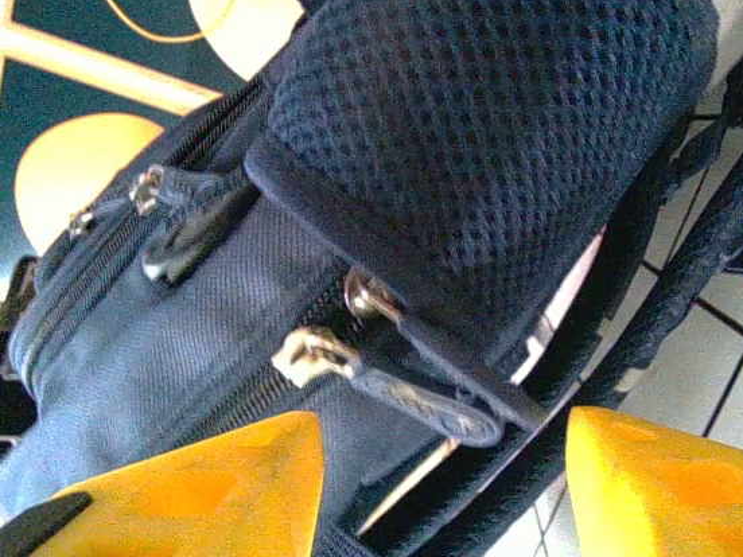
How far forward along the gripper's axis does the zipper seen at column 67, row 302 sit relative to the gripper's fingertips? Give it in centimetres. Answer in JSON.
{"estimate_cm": 9.7}

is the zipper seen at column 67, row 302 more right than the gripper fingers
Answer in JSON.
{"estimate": false}

